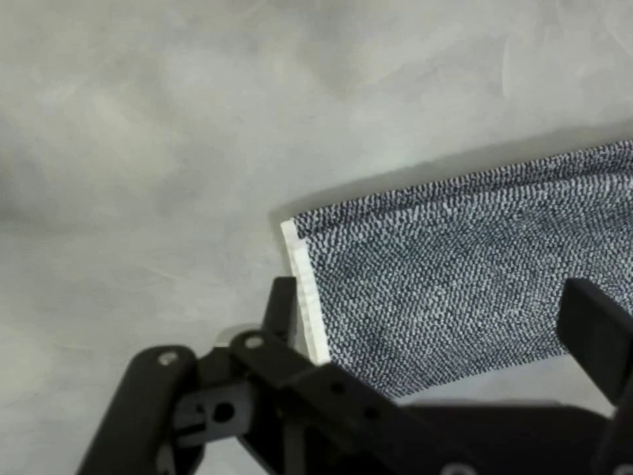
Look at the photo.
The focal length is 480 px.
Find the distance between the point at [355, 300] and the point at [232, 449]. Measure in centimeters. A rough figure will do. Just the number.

14

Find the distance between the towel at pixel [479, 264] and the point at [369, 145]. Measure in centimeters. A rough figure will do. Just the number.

9

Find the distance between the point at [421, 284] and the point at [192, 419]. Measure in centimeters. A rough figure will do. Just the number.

19

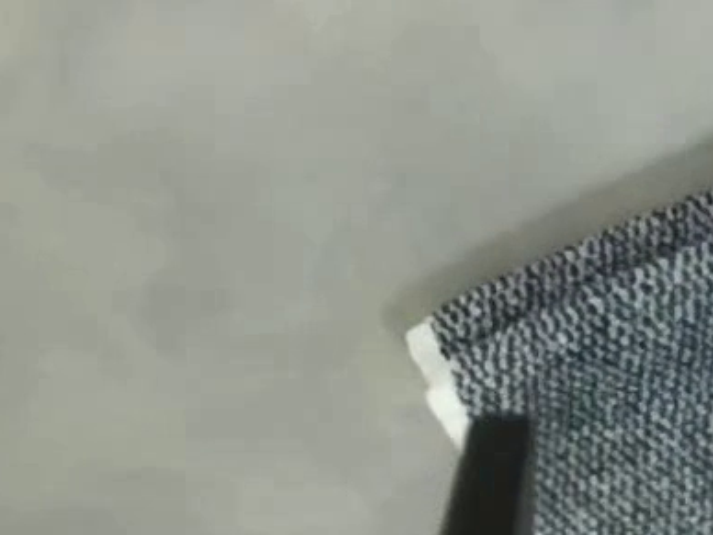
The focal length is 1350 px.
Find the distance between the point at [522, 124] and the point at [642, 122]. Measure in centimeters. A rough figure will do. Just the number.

3

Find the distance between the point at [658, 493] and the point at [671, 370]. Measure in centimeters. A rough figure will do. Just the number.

3

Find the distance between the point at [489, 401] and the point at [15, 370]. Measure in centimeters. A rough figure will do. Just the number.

12

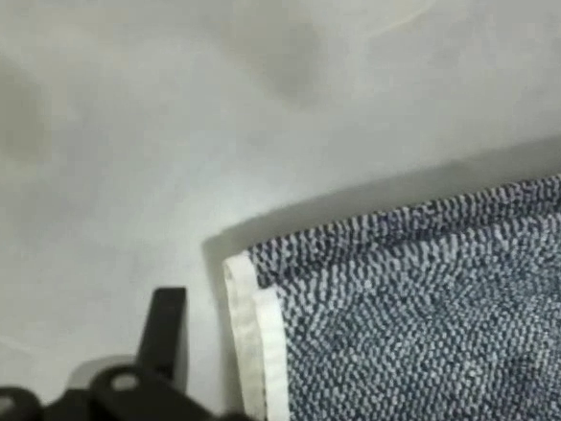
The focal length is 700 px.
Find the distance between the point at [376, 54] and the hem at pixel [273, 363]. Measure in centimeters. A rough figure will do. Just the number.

10

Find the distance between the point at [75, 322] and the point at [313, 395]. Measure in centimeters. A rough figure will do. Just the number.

8

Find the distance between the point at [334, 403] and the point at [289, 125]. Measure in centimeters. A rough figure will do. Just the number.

9

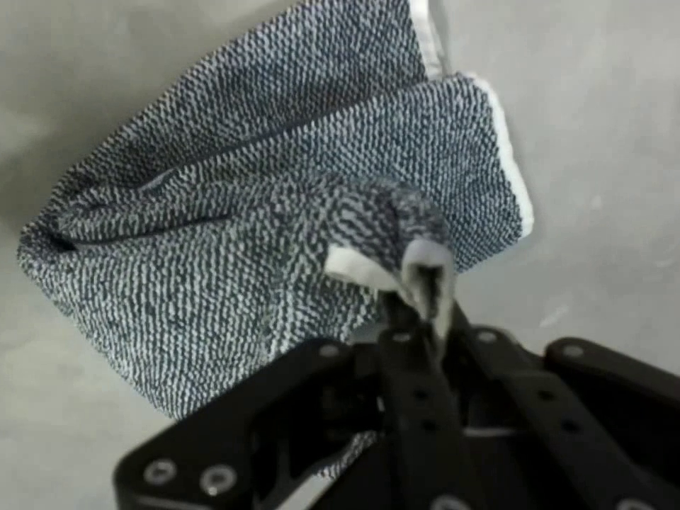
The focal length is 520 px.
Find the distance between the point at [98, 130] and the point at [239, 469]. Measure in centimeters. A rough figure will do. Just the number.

21

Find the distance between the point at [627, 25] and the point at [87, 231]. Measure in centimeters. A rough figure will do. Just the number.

30

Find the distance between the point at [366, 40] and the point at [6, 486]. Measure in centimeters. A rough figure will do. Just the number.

35

